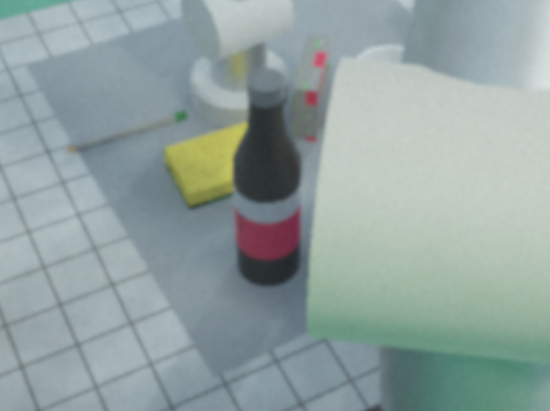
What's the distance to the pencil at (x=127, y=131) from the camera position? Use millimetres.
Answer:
1144 millimetres
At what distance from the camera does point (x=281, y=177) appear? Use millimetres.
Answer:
911 millimetres
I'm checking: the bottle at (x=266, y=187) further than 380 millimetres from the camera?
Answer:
Yes
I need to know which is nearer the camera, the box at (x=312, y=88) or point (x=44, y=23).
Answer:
The box at (x=312, y=88)
